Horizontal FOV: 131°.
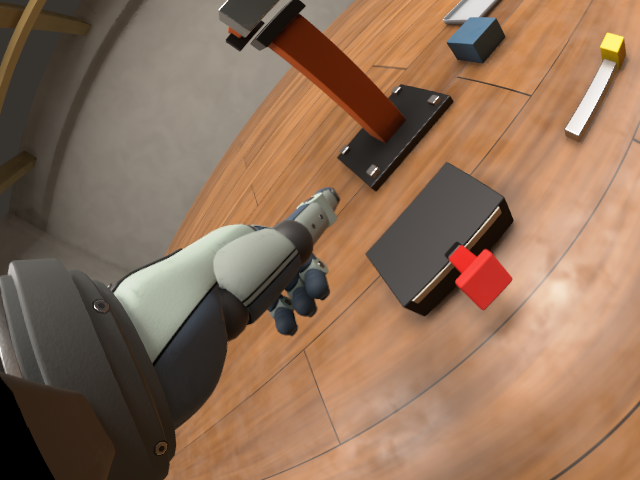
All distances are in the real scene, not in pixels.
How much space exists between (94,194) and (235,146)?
3.019 m

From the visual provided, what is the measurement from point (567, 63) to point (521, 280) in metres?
0.295

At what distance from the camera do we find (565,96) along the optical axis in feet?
0.670

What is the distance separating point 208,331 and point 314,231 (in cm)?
6.0

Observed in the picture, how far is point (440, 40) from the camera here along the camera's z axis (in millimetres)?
415

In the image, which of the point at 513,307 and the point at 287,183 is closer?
the point at 513,307

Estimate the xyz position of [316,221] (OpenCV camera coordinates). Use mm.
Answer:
(-1, -8, 115)

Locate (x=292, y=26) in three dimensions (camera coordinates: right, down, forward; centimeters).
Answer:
(-3.2, -24.8, 25.9)

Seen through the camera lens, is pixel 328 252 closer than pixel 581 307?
No

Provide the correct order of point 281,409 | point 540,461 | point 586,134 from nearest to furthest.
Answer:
point 540,461, point 586,134, point 281,409

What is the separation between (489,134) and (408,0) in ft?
2.277

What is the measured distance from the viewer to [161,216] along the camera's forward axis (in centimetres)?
334.7

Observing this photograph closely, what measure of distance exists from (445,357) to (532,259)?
0.388 ft

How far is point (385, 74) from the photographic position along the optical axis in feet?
1.659

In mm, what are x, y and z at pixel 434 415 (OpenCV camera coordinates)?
(103, 157, 203)

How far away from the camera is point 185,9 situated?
2.055 m

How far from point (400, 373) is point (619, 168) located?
11.68 inches

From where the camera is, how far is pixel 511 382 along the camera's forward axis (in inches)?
6.65

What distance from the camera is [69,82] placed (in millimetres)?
1942

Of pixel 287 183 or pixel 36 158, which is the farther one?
pixel 36 158

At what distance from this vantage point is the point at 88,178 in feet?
8.746

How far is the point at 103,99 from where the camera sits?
225.9cm

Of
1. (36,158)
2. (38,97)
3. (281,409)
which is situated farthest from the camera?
(36,158)
